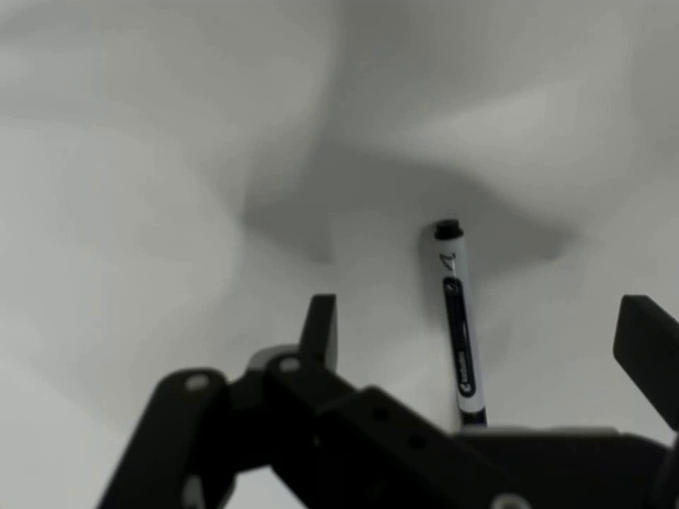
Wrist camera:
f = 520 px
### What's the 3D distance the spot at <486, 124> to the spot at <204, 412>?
12.8 cm.

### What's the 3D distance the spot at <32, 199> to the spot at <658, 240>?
22.5 cm.

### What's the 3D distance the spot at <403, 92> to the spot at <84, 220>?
12.1 cm.

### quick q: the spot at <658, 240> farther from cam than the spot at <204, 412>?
Yes.

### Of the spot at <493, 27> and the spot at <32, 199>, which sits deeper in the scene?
The spot at <32, 199>.

